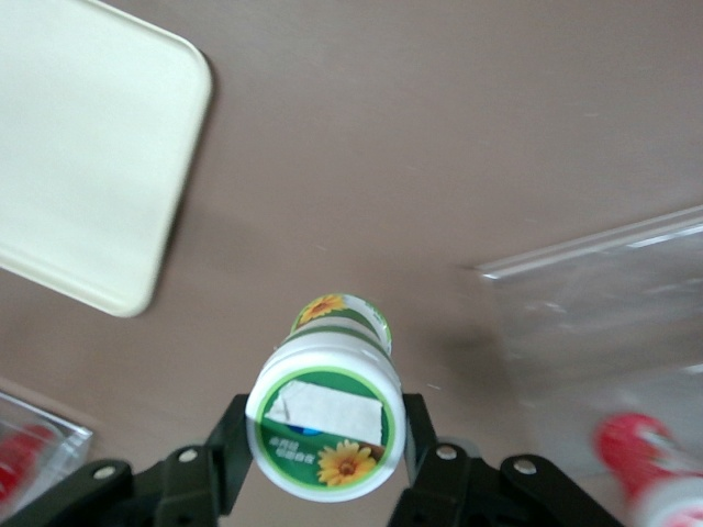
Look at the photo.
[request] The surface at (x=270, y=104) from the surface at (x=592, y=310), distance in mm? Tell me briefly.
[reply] They're about 342 millimetres apart.
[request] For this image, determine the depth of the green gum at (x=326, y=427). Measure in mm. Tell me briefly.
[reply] About 135 millimetres from the camera.
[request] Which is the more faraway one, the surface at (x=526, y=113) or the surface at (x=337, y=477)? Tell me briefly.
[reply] It's the surface at (x=526, y=113).
